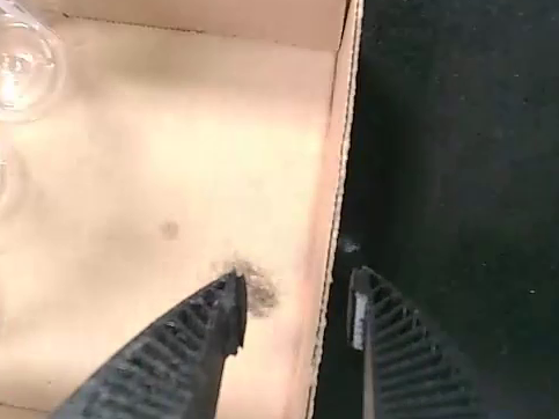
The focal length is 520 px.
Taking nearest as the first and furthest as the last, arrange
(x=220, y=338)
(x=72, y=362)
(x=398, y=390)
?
(x=398, y=390)
(x=220, y=338)
(x=72, y=362)

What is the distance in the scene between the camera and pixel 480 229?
7.10 inches

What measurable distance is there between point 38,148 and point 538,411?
7.70 inches

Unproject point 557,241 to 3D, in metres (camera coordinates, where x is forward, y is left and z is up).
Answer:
(0.179, -0.095, -0.011)

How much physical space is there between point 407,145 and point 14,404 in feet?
0.53

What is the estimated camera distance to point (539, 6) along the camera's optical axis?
7.29 inches

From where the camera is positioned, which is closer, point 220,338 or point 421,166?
point 220,338

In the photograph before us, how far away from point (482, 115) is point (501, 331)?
0.07m

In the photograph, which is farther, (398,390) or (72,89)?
(72,89)

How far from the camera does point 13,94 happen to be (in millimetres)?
188

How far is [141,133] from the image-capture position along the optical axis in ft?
0.61

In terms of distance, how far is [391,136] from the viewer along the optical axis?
7.22 inches

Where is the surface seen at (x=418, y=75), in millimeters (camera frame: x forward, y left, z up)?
(185, -49, 47)

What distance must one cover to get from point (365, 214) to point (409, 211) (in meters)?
0.01

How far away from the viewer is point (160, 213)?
184 millimetres

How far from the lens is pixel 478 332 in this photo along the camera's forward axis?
0.585 feet

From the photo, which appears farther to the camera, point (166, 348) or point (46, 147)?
point (46, 147)

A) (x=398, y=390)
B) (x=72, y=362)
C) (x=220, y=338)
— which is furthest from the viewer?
(x=72, y=362)

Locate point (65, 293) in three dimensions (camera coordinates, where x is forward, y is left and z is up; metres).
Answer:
(0.184, 0.075, -0.029)

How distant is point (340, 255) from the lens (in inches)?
7.13

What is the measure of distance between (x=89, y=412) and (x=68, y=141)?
12.2 centimetres

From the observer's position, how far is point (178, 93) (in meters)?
0.19

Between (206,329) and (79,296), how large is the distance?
8.9 centimetres
